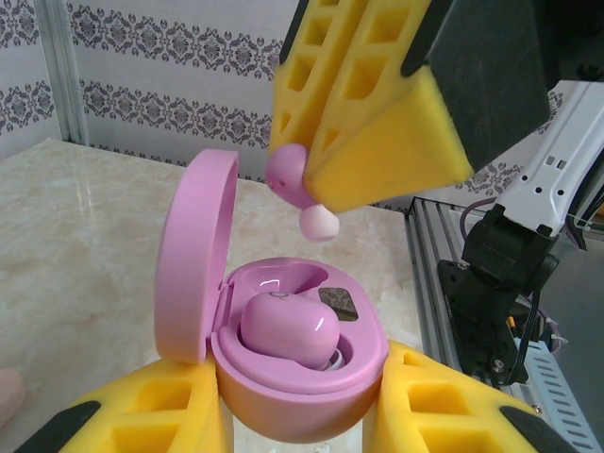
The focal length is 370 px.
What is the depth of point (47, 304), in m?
0.40
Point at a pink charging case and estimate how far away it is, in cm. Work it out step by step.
Pixel: (288, 401)
Endpoints: (166, 219), (355, 422)
Size in the image = sqrt((355 - 166)^2 + (422 - 219)^2) = 277 px
Actual size: about 5.3 cm
Depth = focal length * actual size / size in the image = 370 * 5.3 / 277 = 7.1 cm
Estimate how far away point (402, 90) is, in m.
0.07
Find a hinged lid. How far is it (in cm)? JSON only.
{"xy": [193, 245], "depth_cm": 6.0}
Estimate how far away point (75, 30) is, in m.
0.69
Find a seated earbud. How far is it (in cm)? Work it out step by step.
Pixel: (294, 327)
Endpoints: (243, 313), (338, 341)
Size in the image = sqrt((338 - 243)^2 + (341 - 313)^2) = 99 px
Actual size: about 2.1 cm
Depth = focal length * actual size / size in the image = 370 * 2.1 / 99 = 7.8 cm
